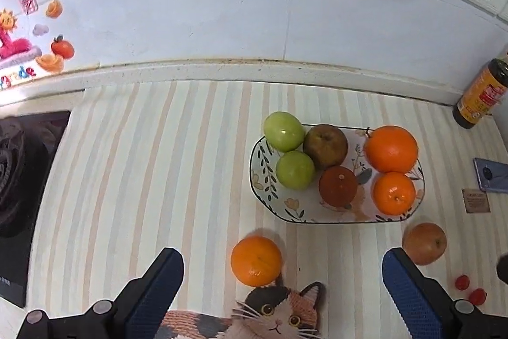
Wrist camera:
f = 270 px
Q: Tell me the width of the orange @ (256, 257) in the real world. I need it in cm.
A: My estimate is 6.1 centimetres.
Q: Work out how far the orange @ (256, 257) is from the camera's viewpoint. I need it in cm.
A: That's 30.4 centimetres.
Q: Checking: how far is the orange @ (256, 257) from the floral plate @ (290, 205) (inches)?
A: ~3.9 inches
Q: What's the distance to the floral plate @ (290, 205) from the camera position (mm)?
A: Around 375 millimetres.
